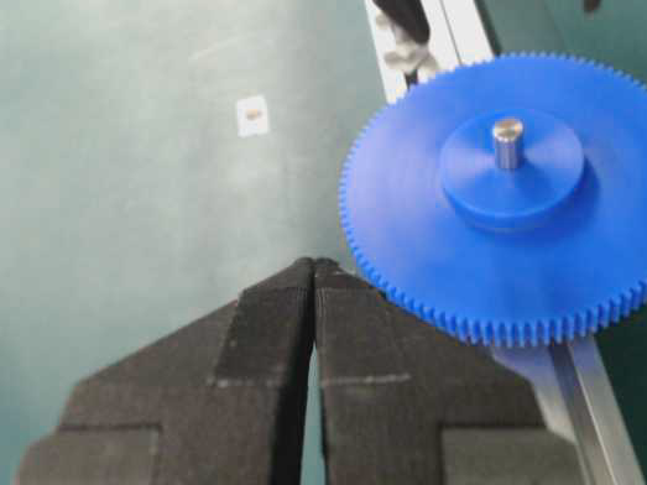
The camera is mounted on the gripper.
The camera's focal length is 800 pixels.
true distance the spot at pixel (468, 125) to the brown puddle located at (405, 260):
Not in this picture.
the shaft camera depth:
32 cm.
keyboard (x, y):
No keyboard visible.
